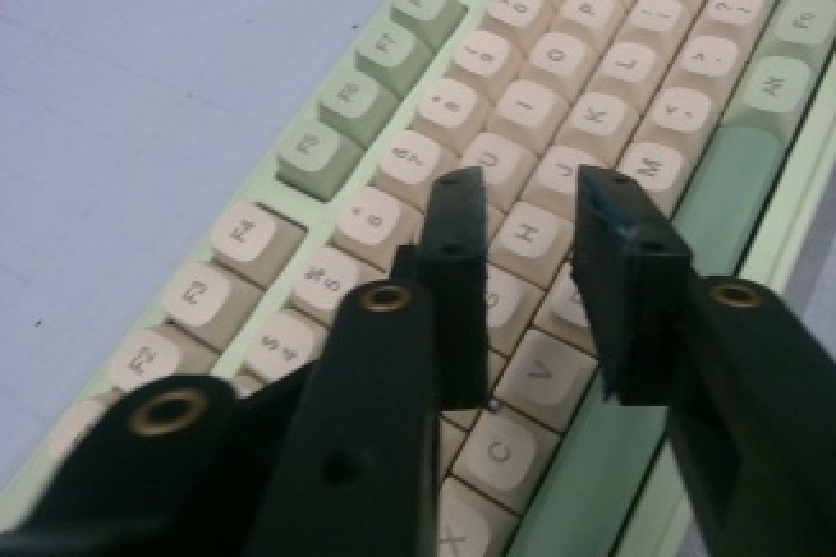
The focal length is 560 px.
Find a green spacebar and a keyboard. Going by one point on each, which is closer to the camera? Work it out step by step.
Green spacebar: at (573, 519), depth ≈ 10.9 cm
Keyboard: at (665, 62), depth ≈ 15.3 cm
Comparison: 10.9 < 15.3
Closer to the camera: green spacebar
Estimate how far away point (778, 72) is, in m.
0.142
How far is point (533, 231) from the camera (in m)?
0.134
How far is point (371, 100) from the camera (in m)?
0.153
